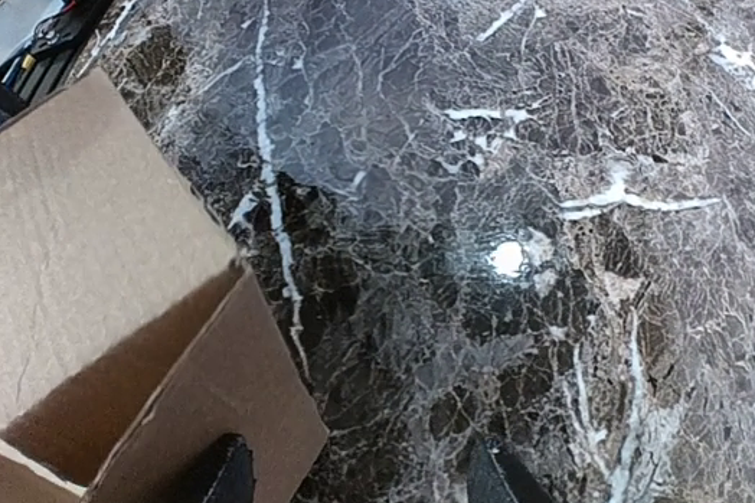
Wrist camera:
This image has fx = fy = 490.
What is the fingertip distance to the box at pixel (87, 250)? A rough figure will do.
7 cm
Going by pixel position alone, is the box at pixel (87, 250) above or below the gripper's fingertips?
above
